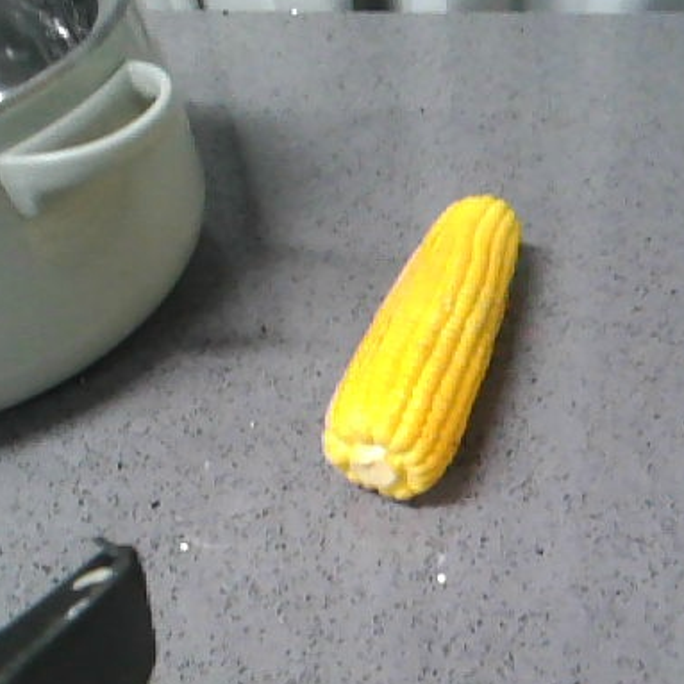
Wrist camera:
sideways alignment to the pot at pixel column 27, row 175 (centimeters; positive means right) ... -13
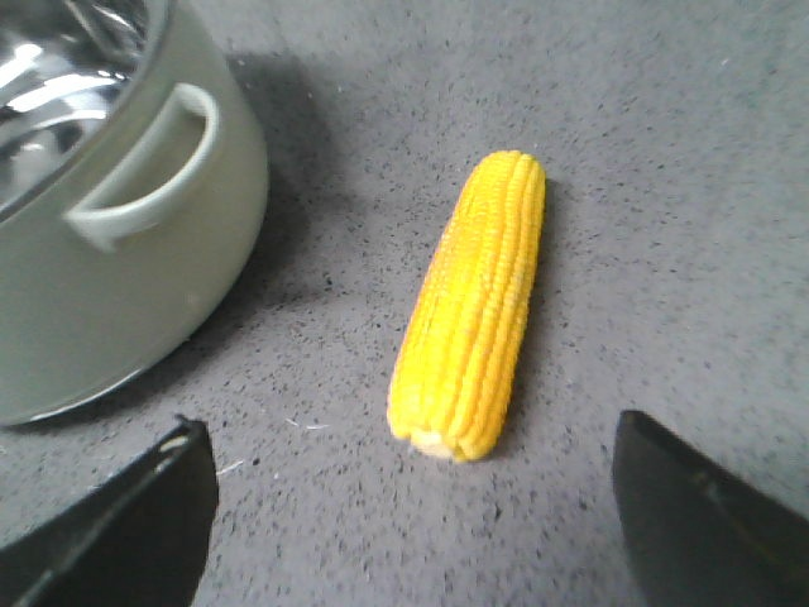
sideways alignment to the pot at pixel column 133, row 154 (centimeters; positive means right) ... -10
